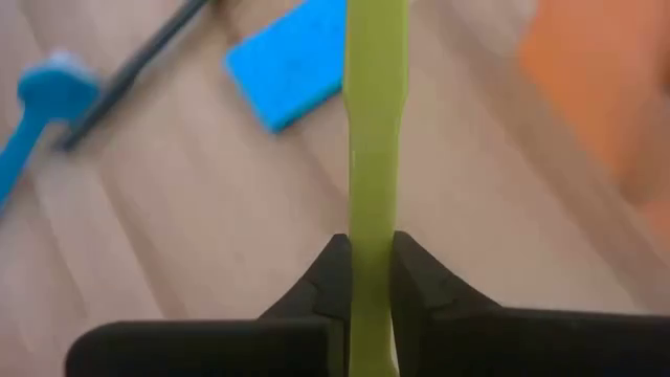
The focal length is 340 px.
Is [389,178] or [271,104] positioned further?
[271,104]

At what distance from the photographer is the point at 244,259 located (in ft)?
0.72

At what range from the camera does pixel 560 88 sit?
21.7cm

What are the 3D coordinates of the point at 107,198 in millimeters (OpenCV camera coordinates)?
(-158, 6, 236)

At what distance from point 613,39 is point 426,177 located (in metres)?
0.15

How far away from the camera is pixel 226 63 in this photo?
0.23 metres

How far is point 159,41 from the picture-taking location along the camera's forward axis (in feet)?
0.78

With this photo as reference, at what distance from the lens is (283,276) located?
0.706ft

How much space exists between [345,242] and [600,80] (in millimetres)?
222

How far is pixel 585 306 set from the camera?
0.640 ft

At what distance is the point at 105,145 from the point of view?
244mm

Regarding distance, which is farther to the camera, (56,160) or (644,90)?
(56,160)

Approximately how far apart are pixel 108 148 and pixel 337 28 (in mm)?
183

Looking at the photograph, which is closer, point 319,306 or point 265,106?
point 319,306

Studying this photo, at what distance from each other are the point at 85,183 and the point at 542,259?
30.8 cm

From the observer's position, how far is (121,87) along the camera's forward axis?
23.9 cm

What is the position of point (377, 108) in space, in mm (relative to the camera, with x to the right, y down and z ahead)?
(13, -25, 101)

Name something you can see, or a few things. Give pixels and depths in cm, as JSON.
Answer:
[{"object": "thin yellow-green long-handled brush", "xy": [372, 157], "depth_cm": 10.1}]
